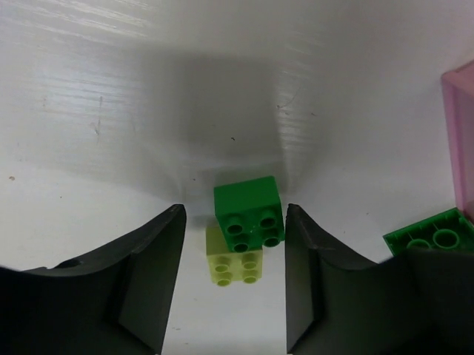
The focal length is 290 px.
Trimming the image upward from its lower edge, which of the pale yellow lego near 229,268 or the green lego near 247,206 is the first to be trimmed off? The pale yellow lego.
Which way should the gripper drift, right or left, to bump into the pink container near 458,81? Right.
